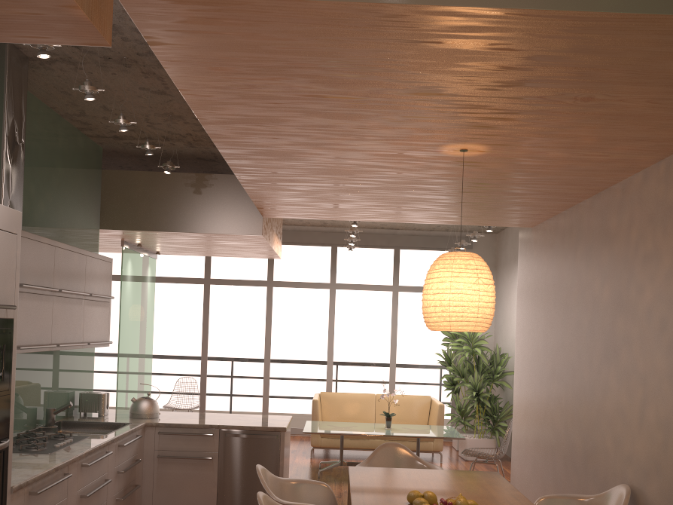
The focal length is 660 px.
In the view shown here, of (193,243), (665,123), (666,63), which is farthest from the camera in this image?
(193,243)

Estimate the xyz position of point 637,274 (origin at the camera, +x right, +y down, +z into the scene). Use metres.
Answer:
(1.85, 0.14, 4.08)

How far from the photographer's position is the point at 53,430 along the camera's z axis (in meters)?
5.11

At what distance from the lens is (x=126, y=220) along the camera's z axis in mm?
6452

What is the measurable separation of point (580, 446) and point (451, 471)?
1106 millimetres

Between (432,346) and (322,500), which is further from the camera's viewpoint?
(432,346)

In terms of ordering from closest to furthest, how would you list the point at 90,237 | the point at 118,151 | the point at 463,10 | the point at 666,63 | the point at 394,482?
the point at 463,10, the point at 666,63, the point at 394,482, the point at 90,237, the point at 118,151

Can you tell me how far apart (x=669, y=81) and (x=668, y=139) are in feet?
2.81

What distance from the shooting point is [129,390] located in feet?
24.6

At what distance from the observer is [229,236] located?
6579 millimetres

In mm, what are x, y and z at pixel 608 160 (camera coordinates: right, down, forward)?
(1589, -533, 3948)

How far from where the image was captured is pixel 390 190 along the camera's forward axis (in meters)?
5.01

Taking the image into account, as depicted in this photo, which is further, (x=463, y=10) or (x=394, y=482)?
(x=394, y=482)

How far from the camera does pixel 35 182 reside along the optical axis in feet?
16.8

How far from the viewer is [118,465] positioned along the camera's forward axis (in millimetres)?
4871

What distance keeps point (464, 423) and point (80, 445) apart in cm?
656

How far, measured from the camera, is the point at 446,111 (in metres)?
3.21

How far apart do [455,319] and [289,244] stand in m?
7.45

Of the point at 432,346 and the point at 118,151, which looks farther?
the point at 432,346

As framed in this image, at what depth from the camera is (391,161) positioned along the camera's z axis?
13.7 feet

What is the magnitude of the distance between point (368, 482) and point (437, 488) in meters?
0.43

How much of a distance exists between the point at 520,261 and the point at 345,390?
4.71m

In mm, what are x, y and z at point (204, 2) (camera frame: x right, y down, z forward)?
(-428, -804, 2262)
